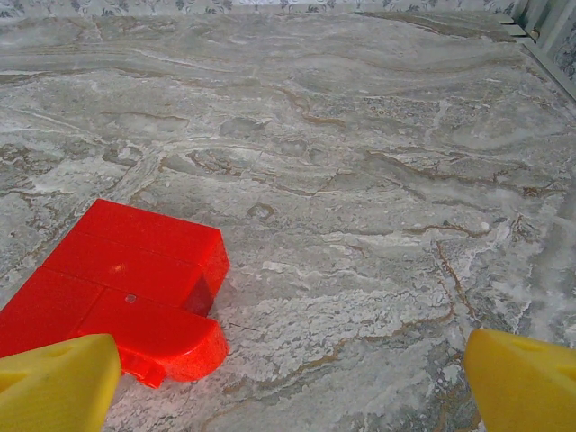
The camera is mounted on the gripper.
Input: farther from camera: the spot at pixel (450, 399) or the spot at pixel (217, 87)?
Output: I think the spot at pixel (217, 87).
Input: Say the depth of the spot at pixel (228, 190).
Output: That's 8.2 in.
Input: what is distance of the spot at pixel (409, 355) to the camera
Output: Maybe 5.9 in.
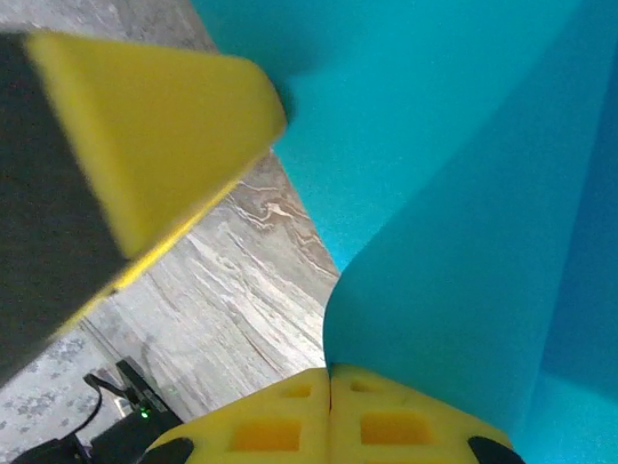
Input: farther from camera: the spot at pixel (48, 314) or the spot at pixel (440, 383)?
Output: I think the spot at pixel (440, 383).
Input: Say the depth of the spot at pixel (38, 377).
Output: That's 26.4 in.
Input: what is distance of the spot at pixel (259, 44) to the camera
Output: Maybe 4.2 in.
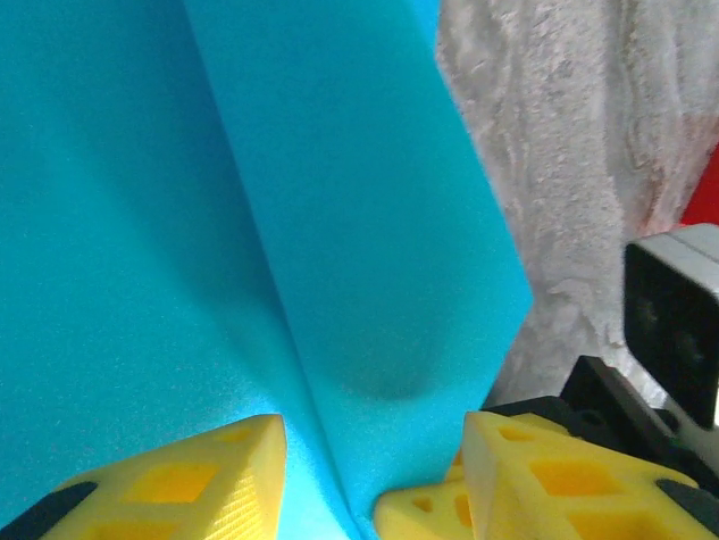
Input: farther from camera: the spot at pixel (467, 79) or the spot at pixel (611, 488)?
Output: I think the spot at pixel (467, 79).
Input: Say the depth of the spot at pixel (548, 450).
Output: That's 2.8 in.
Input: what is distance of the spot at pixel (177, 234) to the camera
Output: Maybe 3.3 in.
